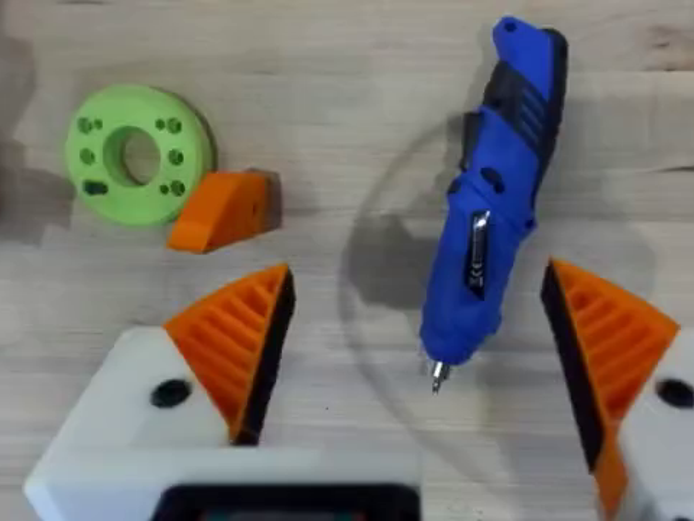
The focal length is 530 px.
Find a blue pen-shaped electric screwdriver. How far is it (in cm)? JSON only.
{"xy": [492, 203], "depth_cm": 30.0}
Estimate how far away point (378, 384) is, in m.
0.364
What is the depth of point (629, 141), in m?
0.330
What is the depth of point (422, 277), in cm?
35.1
